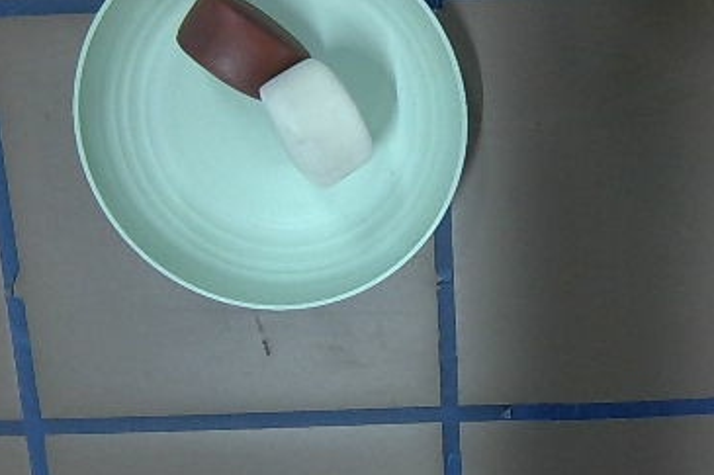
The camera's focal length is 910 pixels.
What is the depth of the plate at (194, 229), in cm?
45.8
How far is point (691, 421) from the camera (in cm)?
52.1
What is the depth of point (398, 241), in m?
0.478
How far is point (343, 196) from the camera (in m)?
0.486
